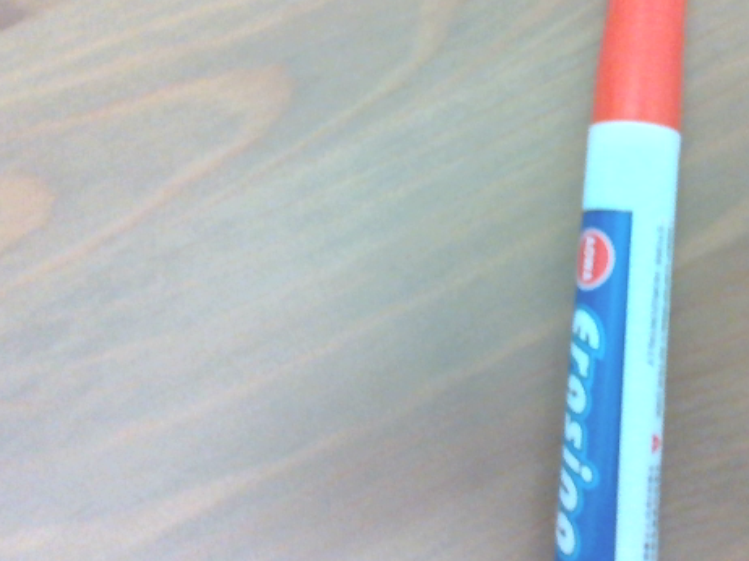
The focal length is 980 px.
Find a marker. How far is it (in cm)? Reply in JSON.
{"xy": [607, 514], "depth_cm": 15.0}
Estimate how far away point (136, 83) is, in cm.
17.2
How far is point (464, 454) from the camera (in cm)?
16.5
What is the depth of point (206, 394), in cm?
16.5
